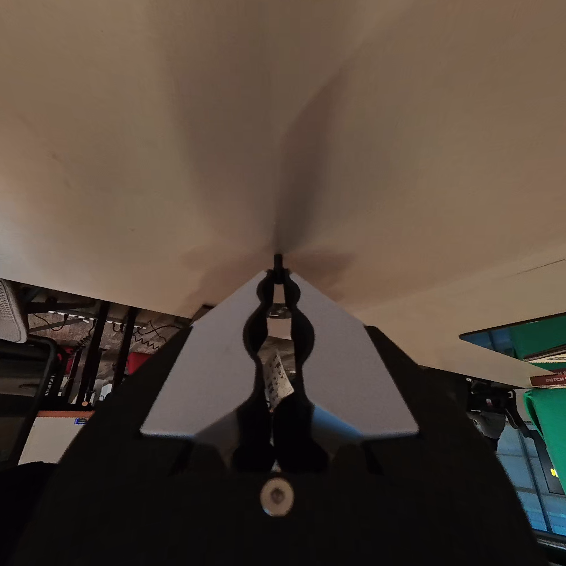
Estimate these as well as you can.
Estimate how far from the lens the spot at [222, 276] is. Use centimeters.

17.9cm

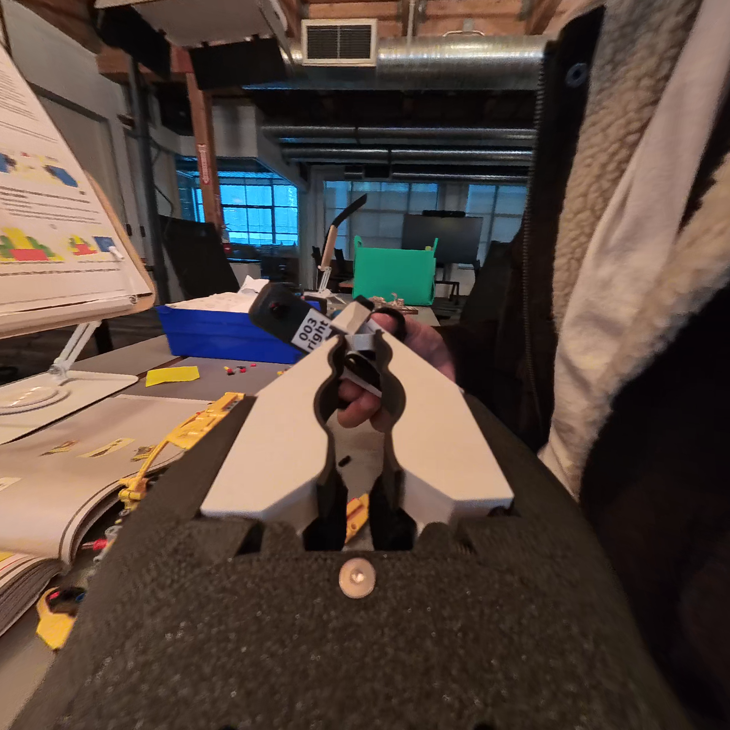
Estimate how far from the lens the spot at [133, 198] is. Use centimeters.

433.7cm

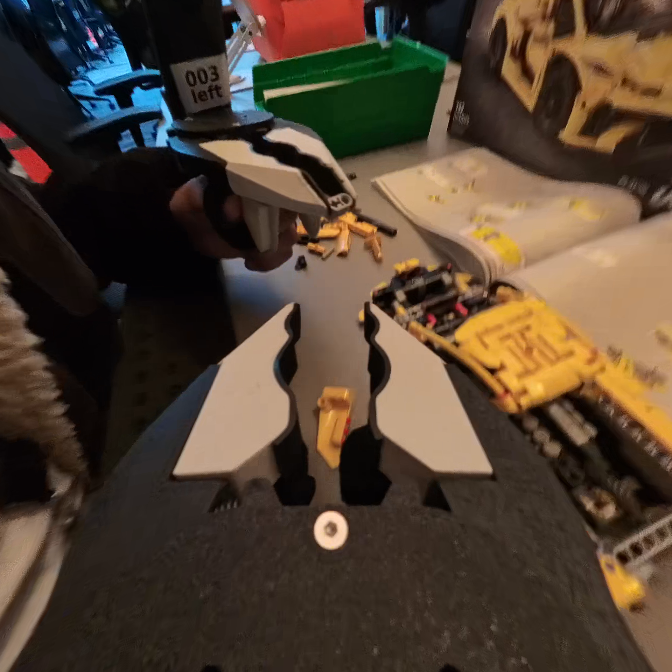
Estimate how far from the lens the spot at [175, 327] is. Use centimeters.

26.4cm

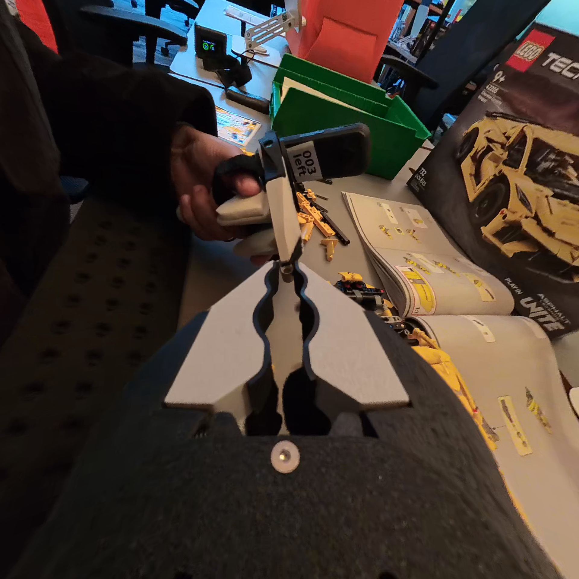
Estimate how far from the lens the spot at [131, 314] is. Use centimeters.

19.3cm

